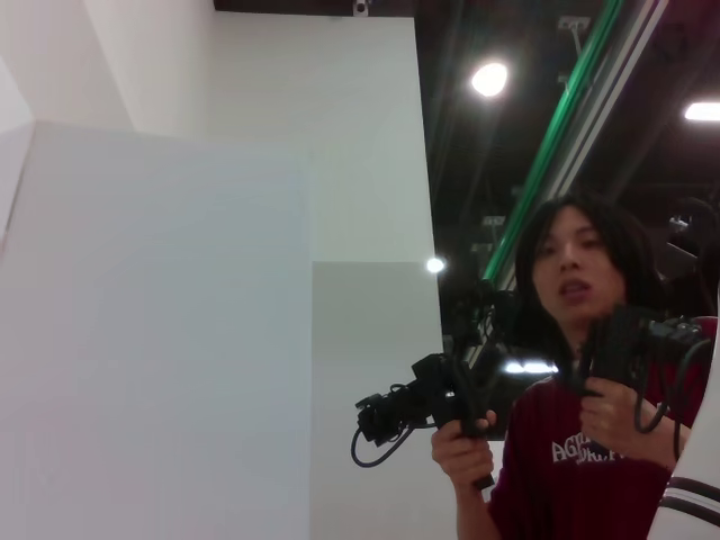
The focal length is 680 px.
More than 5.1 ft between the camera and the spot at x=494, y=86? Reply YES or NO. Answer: YES
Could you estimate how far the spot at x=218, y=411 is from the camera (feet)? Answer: From the lens, the spot at x=218, y=411 is about 2.6 ft away.
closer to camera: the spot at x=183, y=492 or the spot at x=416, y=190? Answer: When the spot at x=183, y=492 and the spot at x=416, y=190 are compared by distance to the camera, the closer is the spot at x=183, y=492.
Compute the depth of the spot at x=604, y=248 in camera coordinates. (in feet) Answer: The z-distance from the camera to the spot at x=604, y=248 is 3.6 ft.
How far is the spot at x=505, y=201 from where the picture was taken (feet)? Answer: From the viewpoint of this photo, the spot at x=505, y=201 is 16.8 ft away.
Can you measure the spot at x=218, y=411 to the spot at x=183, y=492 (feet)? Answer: The Euclidean distance from the spot at x=218, y=411 to the spot at x=183, y=492 measures 0.3 ft.
